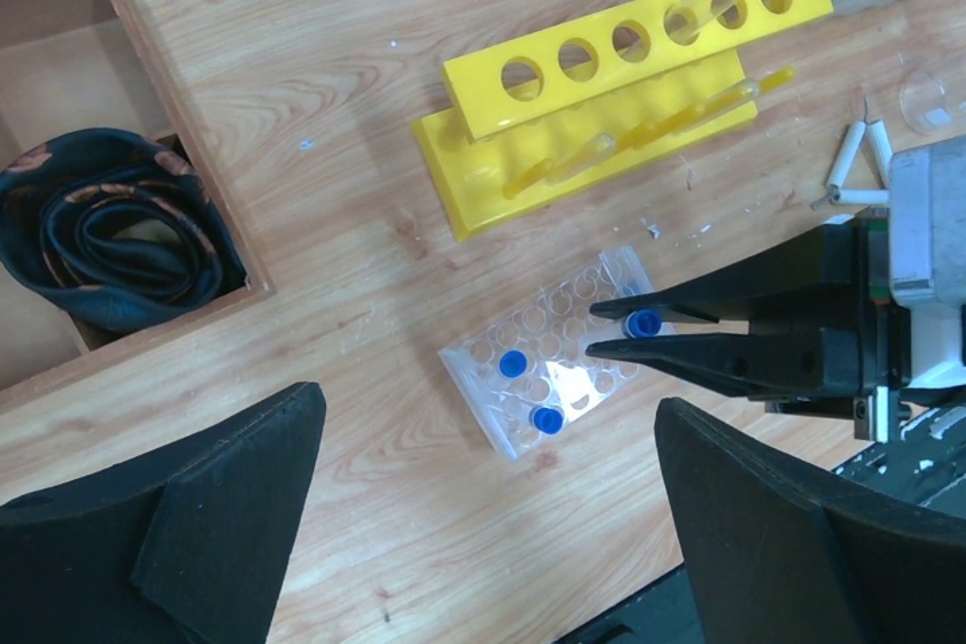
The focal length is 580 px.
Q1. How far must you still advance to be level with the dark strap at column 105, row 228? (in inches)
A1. 5.0

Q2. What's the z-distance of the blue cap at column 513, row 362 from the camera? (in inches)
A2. 11.3

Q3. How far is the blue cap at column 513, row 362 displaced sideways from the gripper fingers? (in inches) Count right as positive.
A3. 0.4

